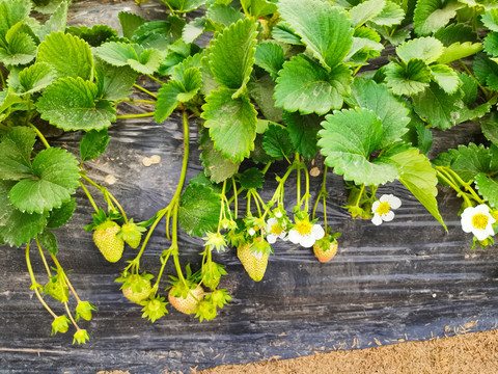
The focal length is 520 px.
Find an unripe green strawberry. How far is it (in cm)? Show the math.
Position in the image: (109, 240)
Opposite edges: (104, 222), (115, 261)
Apparent span = sqrt((115 - 104)^2 + (261 - 222)^2) = 41 px
Actual span: about 3.3 cm
Depth = focal length * actual span / apparent span = 520 * 3.3 / 41 = 41.9 cm
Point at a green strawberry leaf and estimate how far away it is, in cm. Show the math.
Position in the image: (356, 147)
Opposite edges: (331, 114), (383, 183)
Apparent span = sqrt((383 - 331)^2 + (183 - 114)^2) = 86 px
Actual span: about 6.0 cm
Depth = focal length * actual span / apparent span = 520 * 6.0 / 86 = 36.3 cm
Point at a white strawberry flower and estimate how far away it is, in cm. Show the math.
Position in the image: (305, 233)
Opposite edges: (288, 234), (324, 232)
Apparent span = sqrt((324 - 288)^2 + (234 - 232)^2) = 36 px
Actual span: about 2.8 cm
Depth = focal length * actual span / apparent span = 520 * 2.8 / 36 = 40.4 cm
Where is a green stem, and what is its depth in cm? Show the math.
Position in the image: (35, 284)
Opposite edges: (26, 244), (54, 318)
Apparent span = sqrt((54 - 26)^2 + (318 - 244)^2) = 79 px
Actual span: about 6.4 cm
Depth = focal length * actual span / apparent span = 520 * 6.4 / 79 = 42.1 cm
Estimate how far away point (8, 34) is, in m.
0.410
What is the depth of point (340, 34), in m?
0.368
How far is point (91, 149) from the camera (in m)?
0.410
